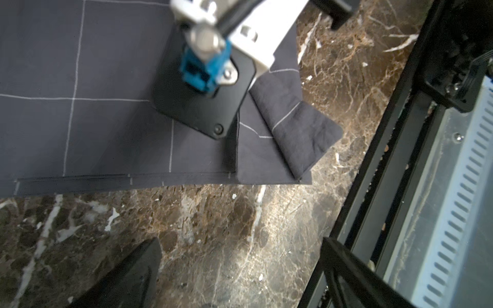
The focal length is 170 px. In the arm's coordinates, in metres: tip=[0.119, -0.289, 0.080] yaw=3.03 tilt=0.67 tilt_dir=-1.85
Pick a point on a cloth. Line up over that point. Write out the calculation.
Cloth: pixel (86, 137)
Where the gripper would land: (234, 222)
Gap right in the picture ~ -0.127 m
Gap up in the picture ~ 0.069 m
Picture right, in the arm's axes = (cos(yaw), sin(yaw)) = (cos(3.03), sin(3.03)) = (-0.994, 0.111)
Picture up, in the arm's axes = (-sin(yaw), cos(yaw)) = (-0.111, -0.994)
Move = gap right * picture right + gap up * picture up = -0.127 * (-0.994, 0.111) + 0.069 * (-0.111, -0.994) = (0.119, -0.083) m
Goal = tip + move = (0.119, -0.289) + (0.119, -0.083) = (0.238, -0.372) m
Length of the move = sqrt(0.119**2 + (-0.083)**2) = 0.145 m
Lined up before moving (within 0.02 m)? 0.145 >= 0.02, so no
